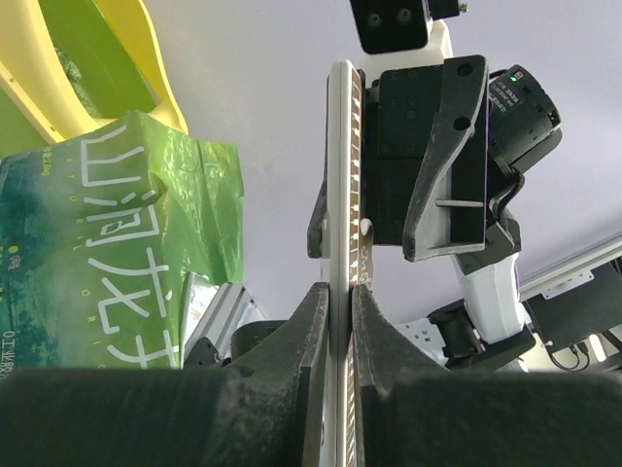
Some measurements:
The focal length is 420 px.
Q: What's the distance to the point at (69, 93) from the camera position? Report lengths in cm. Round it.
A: about 41 cm
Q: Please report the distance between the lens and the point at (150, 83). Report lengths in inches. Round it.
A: about 25 in
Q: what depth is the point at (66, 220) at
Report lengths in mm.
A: about 260 mm
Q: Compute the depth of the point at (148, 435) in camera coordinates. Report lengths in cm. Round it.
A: about 3 cm
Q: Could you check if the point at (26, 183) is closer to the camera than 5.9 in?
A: no
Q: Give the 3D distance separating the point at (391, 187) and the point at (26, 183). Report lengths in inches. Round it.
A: about 8 in
